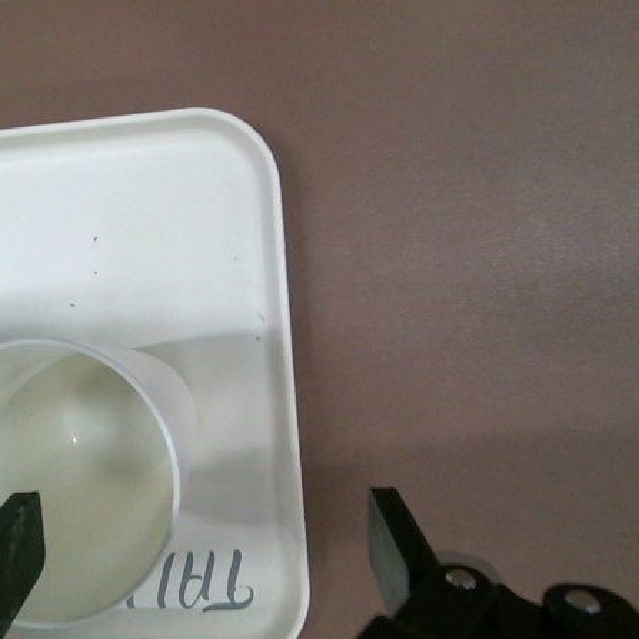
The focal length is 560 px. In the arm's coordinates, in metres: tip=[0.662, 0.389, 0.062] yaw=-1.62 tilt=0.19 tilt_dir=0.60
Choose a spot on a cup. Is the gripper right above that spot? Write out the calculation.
Cup: pixel (82, 425)
Where the gripper would land: (230, 452)
Offset right in the image ≈ -0.061 m
Offset up in the image ≈ 0.011 m
Image right, in the arm's axes = (cos(yaw), sin(yaw)) = (cos(-1.62), sin(-1.62)) = (-0.049, -0.999)
Image up, in the arm's axes = (-sin(yaw), cos(yaw)) = (0.999, -0.049)
Move = offset right * image right + offset up * image up = -0.061 * (-0.049, -0.999) + 0.011 * (0.999, -0.049) = (0.014, 0.060) m
Goal = tip + move = (0.662, 0.389) + (0.014, 0.060) = (0.676, 0.449) m
Distance to move = sqrt(0.014^2 + 0.060^2) = 0.062 m
Lined up (within 0.02 m)? 0.062 >= 0.02, so no
